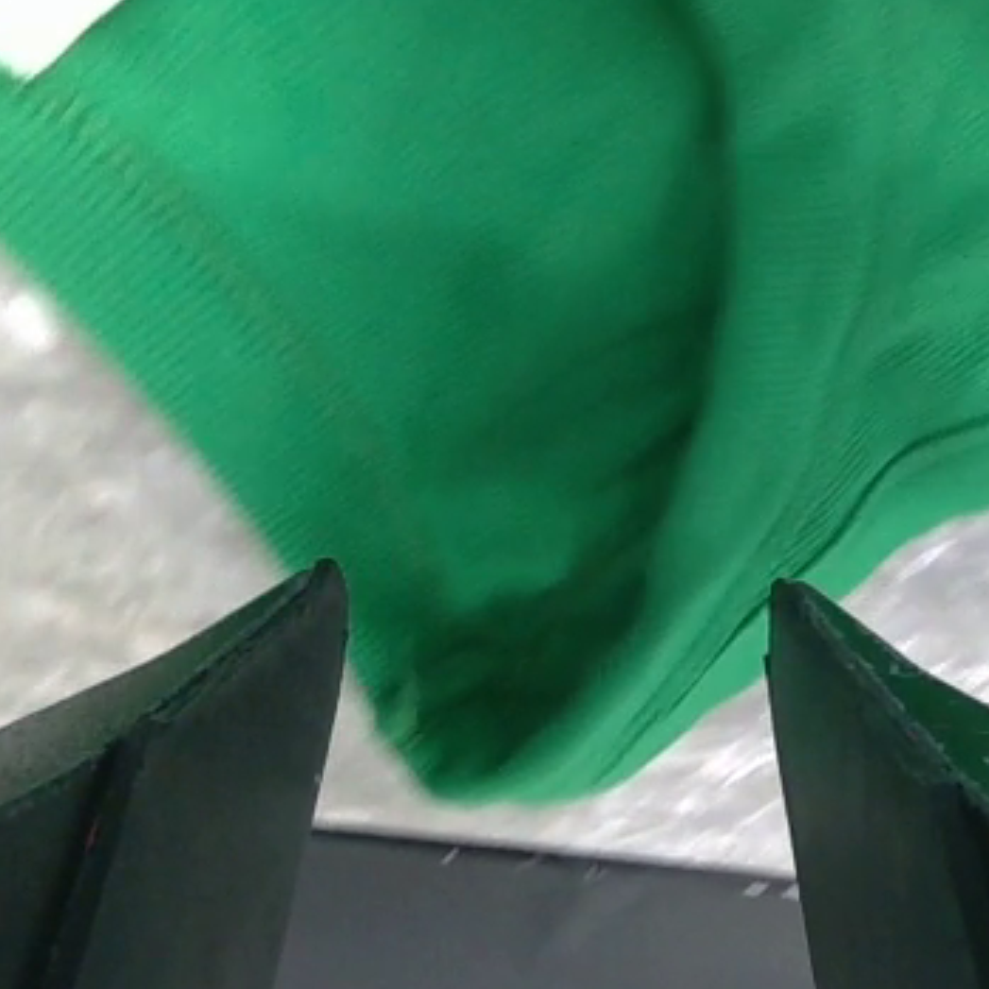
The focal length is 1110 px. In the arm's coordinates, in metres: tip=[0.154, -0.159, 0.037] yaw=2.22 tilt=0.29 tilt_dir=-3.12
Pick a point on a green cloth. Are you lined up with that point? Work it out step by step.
Green cloth: pixel (630, 202)
Where the gripper would land: (529, 473)
Error right in the image: about 0.015 m
Error up in the image: about 0.044 m
Image right, in the arm's axes = (cos(yaw), sin(yaw)) = (cos(2.22), sin(2.22)) = (-0.605, 0.797)
Image up, in the arm's axes = (-sin(yaw), cos(yaw)) = (-0.797, -0.605)
Move = error right * image right + error up * image up = 0.015 * (-0.605, 0.797) + 0.044 * (-0.797, -0.605) = (-0.044, -0.015) m
Goal = tip + move = (0.154, -0.159) + (-0.044, -0.015) = (0.110, -0.174) m
Length of the move = sqrt((-0.044)^2 + (-0.015)^2) = 0.046 m
Lined up (within 0.02 m)? 0.046 >= 0.02, so no
